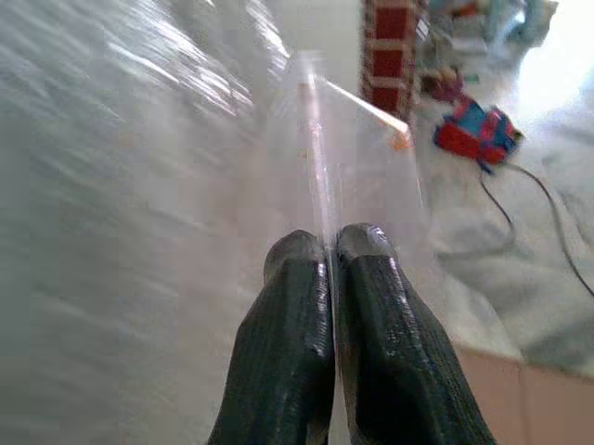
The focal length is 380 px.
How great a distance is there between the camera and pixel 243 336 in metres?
0.064

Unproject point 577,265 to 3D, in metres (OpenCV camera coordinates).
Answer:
(0.626, 0.106, 0.833)

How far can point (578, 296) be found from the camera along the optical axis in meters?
0.793

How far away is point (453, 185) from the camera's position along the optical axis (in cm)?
102.3

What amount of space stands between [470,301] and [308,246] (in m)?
0.831

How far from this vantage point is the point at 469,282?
2.738ft

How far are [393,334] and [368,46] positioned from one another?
41.1 cm

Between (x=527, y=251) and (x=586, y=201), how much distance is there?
23.5 cm

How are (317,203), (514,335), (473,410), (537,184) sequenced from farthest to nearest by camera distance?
(537,184) → (514,335) → (317,203) → (473,410)

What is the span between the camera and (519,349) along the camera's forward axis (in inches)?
28.80

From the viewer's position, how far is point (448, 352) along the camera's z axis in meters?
0.060

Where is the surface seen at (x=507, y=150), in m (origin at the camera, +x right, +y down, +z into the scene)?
(0.618, -0.197, 1.098)

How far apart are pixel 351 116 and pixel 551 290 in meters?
0.866

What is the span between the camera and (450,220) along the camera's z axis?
94.3 cm

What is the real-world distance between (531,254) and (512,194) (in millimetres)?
189

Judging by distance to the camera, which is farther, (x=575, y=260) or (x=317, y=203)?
(x=575, y=260)

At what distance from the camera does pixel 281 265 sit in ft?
0.244

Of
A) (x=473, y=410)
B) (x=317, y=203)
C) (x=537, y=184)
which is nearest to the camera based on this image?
(x=473, y=410)

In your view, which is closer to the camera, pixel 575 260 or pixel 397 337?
pixel 397 337

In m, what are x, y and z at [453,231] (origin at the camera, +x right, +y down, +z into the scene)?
(0.384, 0.033, 0.921)

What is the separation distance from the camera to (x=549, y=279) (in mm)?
821

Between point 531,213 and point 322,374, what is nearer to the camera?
point 322,374

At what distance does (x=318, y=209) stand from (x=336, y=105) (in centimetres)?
5.8
